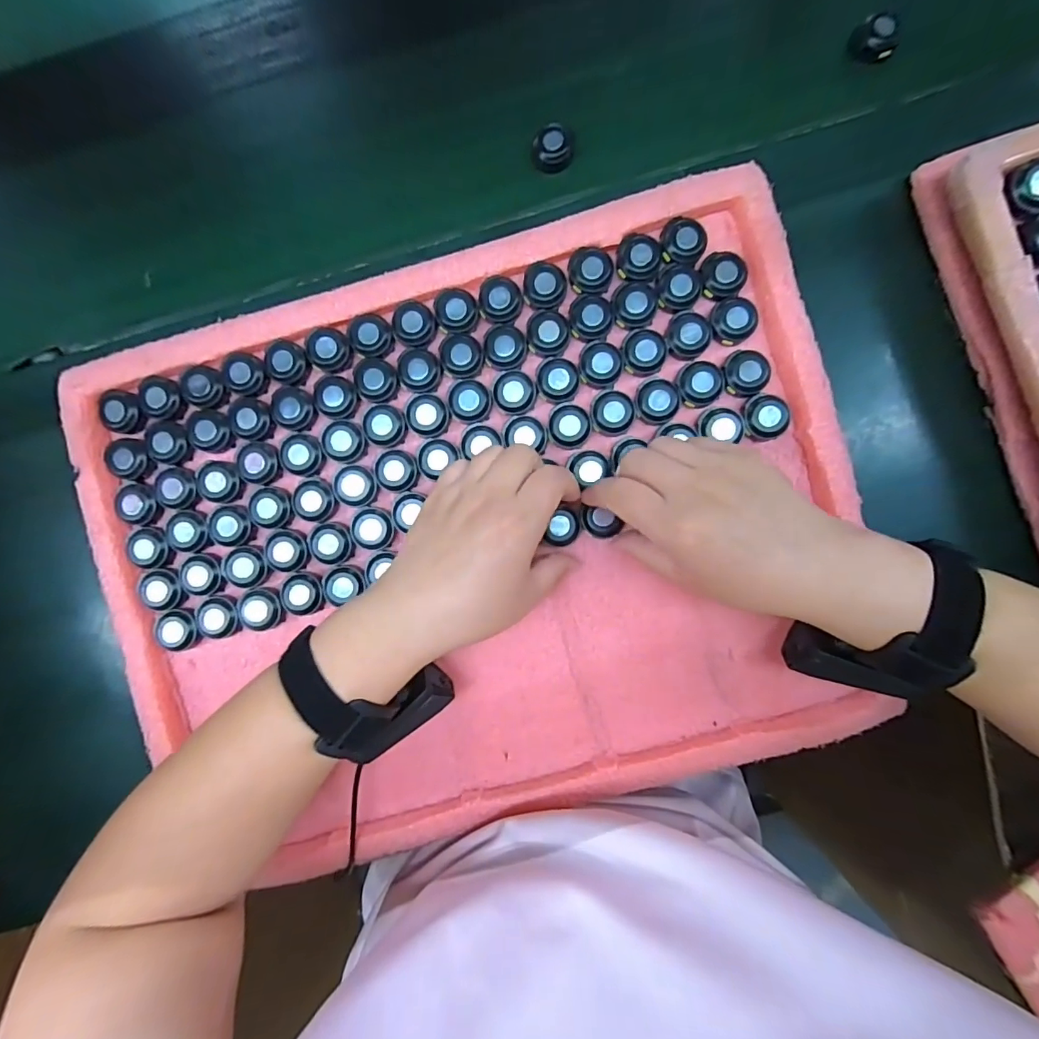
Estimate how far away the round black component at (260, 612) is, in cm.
33.3
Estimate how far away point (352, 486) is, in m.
0.324
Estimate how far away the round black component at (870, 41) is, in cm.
34.1
